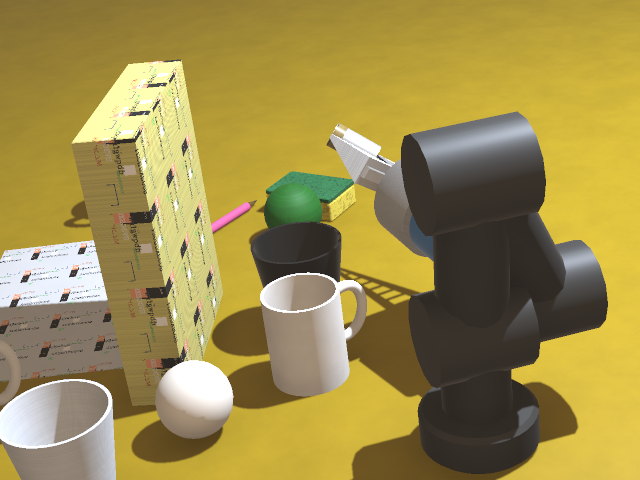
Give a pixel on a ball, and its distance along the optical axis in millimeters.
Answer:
(292,205), 1245 millimeters

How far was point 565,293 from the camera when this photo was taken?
2.863 ft

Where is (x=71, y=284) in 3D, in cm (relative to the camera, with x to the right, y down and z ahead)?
(-27.9, 5.0, 125.5)

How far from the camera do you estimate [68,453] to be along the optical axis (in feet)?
2.764

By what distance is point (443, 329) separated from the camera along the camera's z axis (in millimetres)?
833

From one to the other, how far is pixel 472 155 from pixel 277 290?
1.045ft

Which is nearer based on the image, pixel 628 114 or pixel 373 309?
pixel 373 309

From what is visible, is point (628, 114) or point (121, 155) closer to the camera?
point (121, 155)

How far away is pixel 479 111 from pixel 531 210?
0.816 metres

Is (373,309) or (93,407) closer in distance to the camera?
(93,407)

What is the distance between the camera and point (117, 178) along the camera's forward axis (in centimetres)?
91.9

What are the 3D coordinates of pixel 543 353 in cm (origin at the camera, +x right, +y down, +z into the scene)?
(20.4, 10.4, 102.2)

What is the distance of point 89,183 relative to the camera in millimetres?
923

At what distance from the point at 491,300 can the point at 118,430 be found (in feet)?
1.211

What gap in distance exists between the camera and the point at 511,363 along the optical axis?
0.855m

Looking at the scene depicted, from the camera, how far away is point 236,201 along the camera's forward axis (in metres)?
1.406

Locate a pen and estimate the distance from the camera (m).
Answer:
(231, 216), 1.348 m

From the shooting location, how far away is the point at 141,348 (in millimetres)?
993

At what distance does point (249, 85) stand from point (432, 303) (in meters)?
1.030
